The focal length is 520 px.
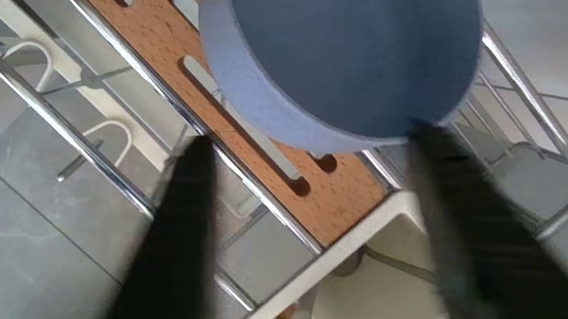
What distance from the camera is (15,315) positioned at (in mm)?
879

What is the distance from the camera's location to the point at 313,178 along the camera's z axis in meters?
0.25

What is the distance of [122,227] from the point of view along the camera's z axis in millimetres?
854

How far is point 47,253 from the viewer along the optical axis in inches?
33.73

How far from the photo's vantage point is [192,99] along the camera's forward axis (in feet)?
0.81

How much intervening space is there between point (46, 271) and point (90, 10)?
0.75 meters

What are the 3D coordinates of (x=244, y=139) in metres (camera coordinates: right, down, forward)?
(-0.019, -0.010, 0.252)

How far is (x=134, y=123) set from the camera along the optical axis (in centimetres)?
34.0

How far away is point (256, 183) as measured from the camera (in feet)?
0.83

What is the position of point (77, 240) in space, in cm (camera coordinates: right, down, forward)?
(-34.2, 13.3, 85.4)

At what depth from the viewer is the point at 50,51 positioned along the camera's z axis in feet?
1.06

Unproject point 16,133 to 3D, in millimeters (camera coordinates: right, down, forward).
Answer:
(-416, -41, 802)

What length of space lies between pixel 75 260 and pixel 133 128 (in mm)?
608

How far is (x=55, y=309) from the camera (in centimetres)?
88.1
